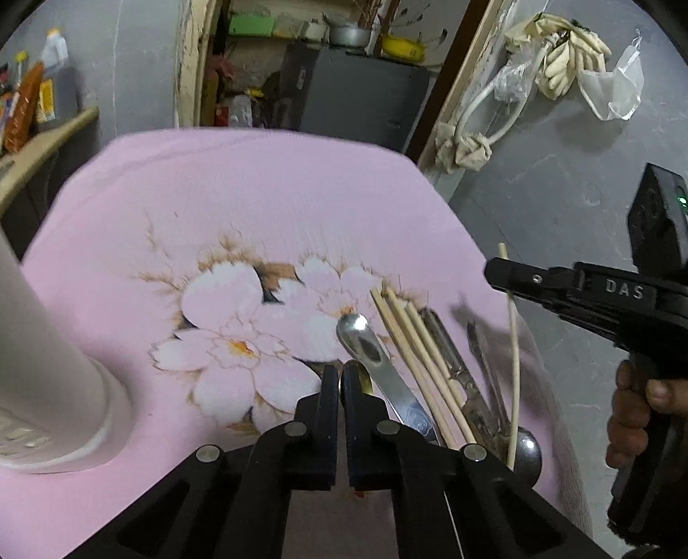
point-to-point distance the surface at (282, 432)–the surface at (333, 280)	135 mm
the surface at (197, 337) observed depth	141 mm
the surface at (438, 176) camera distance	821 mm
camera range to the surface at (302, 304)	175 mm
the surface at (333, 280) distance from lens	197 mm
viewer distance to the surface at (282, 432)	68 mm
the surface at (540, 158) camera distance	554 mm
the surface at (383, 277) observed depth	215 mm
